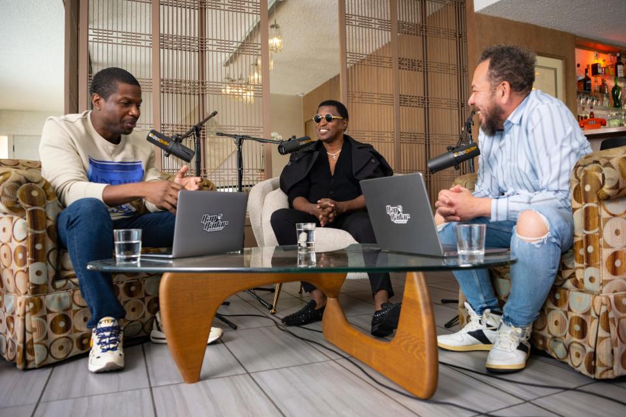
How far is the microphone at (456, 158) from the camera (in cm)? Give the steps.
Opposite edges: (428, 170), (478, 145)
True size across the view ~ 19.2 cm
Size in the image = sqrt((478 - 428)**2 + (170 - 145)**2) = 56 px
Focal length ~ 440 px
Distance from the camera = focal length * true size / size in the image = 440 * 19.2 / 56 = 150.9 cm
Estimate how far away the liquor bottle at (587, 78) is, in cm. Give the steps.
Opposite edges: (586, 68), (588, 93)
True size across the view ~ 30.7 cm
Size in the image = sqrt((588 - 586)**2 + (93 - 68)**2) = 25 px
Distance from the camera = focal length * true size / size in the image = 440 * 30.7 / 25 = 540.3 cm
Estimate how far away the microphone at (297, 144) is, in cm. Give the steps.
Opposite edges: (277, 150), (310, 138)
True size across the view ~ 18.7 cm
Size in the image = sqrt((310 - 277)**2 + (150 - 138)**2) = 35 px
Distance from the camera = focal length * true size / size in the image = 440 * 18.7 / 35 = 235.1 cm
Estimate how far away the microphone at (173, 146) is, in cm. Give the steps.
Opposite edges: (146, 137), (193, 156)
True size across the view ~ 21.9 cm
Size in the image = sqrt((193 - 146)**2 + (156 - 137)**2) = 51 px
Distance from the camera = focal length * true size / size in the image = 440 * 21.9 / 51 = 188.9 cm
